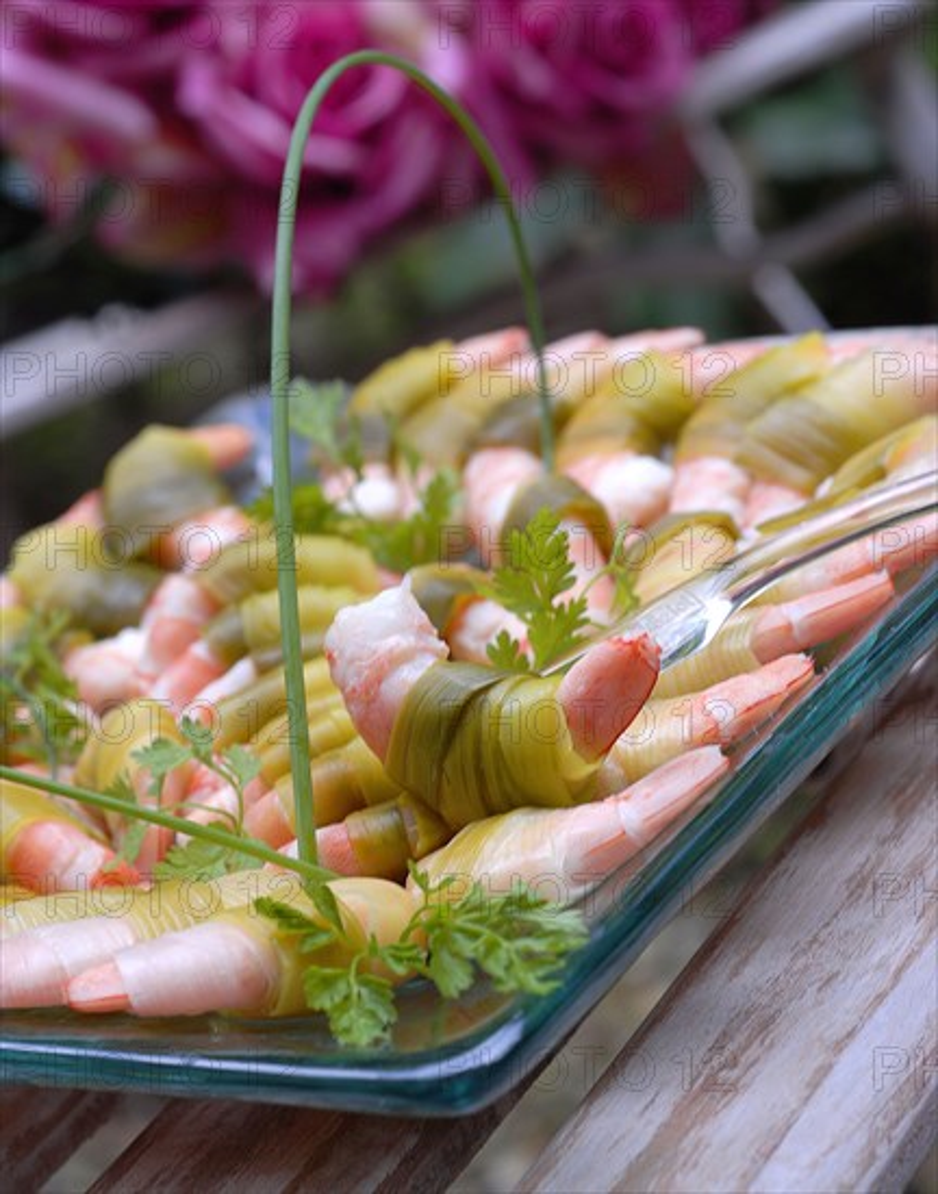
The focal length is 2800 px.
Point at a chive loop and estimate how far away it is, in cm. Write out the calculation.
Location: (285, 376)
Edges: (305, 858), (409, 64)
Span in the image = √((409 − 305)² + (858 − 64)²) = 801 px
Real span ≈ 14.2 cm
Depth = focal length × real span ÷ span in the image = 2800 × 14.2 ÷ 801 = 49.6 cm
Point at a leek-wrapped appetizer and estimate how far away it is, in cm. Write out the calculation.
Location: (242, 958)
Edges: (72, 1006), (415, 906)
Span in the image = √((415 − 72)² + (1006 − 906)²) = 357 px
Real span ≈ 6.0 cm
Depth = focal length × real span ÷ span in the image = 2800 × 6.0 ÷ 357 = 47.1 cm
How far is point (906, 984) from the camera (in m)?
0.512
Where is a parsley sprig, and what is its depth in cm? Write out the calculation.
Location: (435, 954)
Edges: (305, 980), (582, 923)
Span in the image = √((582 − 305)² + (980 − 923)²) = 283 px
Real span ≈ 4.7 cm
Depth = focal length × real span ÷ span in the image = 2800 × 4.7 ÷ 283 = 46.5 cm
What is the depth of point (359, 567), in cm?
62.1
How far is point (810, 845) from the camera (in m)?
0.559
